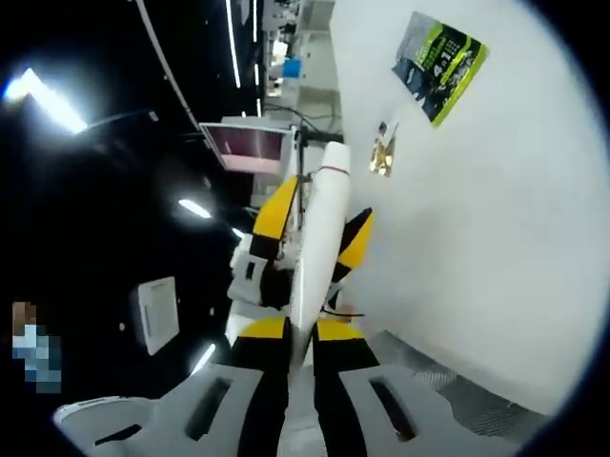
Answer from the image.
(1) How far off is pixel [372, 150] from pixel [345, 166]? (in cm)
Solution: 25.4 centimeters
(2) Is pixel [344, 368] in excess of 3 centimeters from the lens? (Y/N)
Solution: Y
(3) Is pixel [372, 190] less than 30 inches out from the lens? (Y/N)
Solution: Y
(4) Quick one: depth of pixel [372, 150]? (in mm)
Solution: 327 millimeters
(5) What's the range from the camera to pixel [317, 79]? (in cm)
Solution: 214.2 centimeters
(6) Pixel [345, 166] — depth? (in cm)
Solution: 11.6 centimeters
